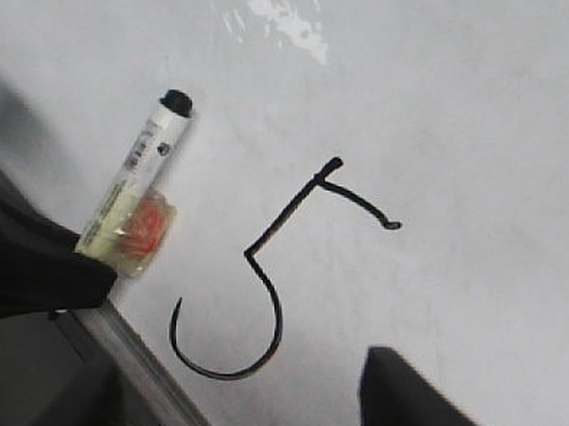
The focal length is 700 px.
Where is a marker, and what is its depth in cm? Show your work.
Pixel: (122, 236)
Edge pixels: (107, 263), (190, 117)
Span in the image = √((190 − 107)² + (263 − 117)²) = 168 px
Real span ≈ 7.8 cm
Distance = focal length × real span / span in the image = 700 × 7.8 / 168 = 32.5 cm
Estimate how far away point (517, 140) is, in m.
0.256
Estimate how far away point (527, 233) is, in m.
0.255
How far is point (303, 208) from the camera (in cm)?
30.1
